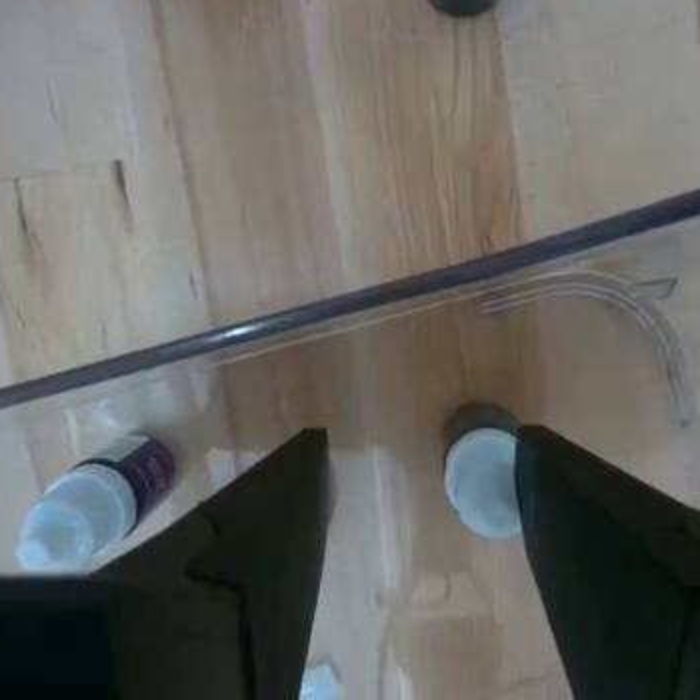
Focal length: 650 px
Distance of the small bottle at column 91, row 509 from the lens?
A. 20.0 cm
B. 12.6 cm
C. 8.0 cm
B
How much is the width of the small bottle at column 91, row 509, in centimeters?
1.7 cm.
